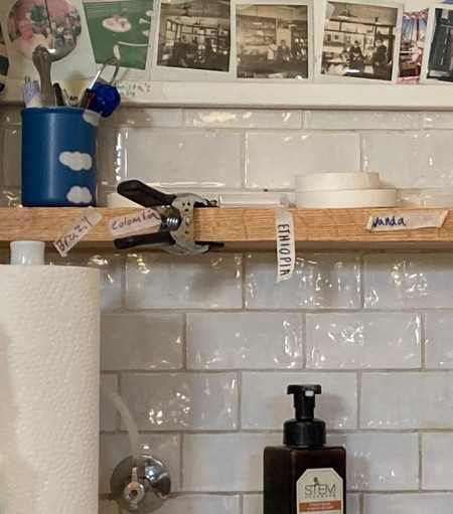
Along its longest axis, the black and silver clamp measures 0.4 feet.
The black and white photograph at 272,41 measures 0.3 feet across.
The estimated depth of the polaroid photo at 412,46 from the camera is 5.3 feet.
